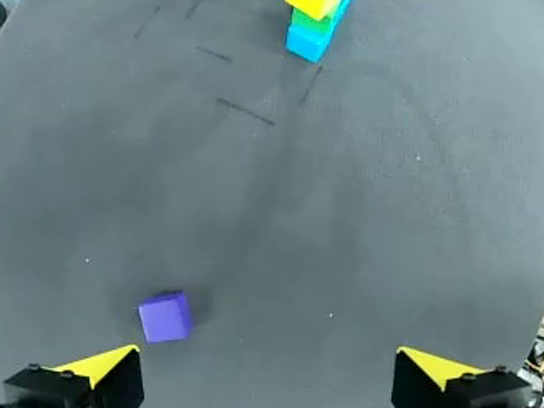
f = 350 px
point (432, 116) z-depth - 287 mm
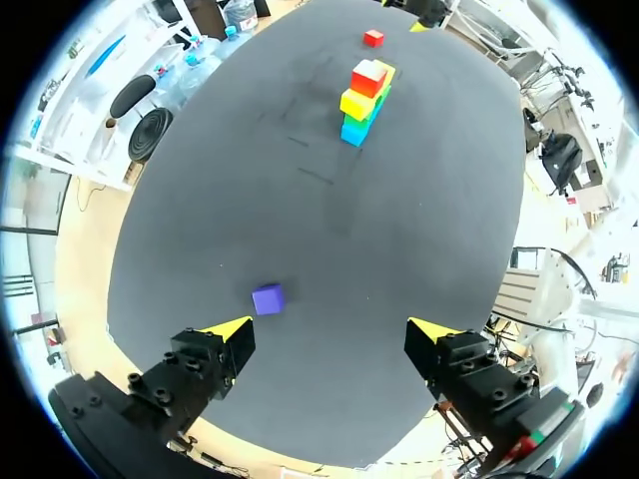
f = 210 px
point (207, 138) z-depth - 266 mm
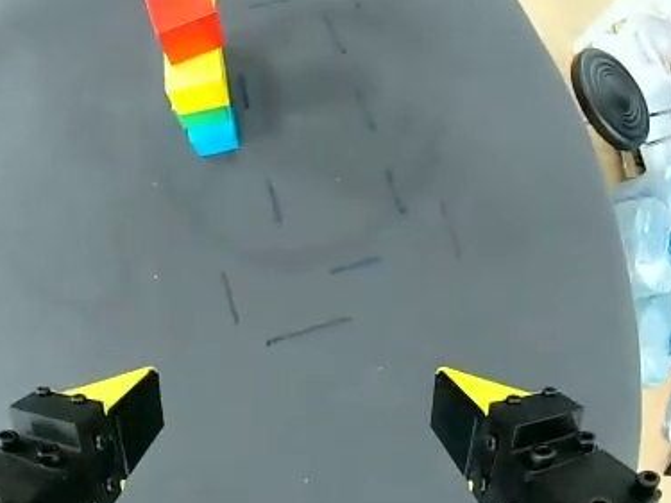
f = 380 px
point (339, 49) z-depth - 271 mm
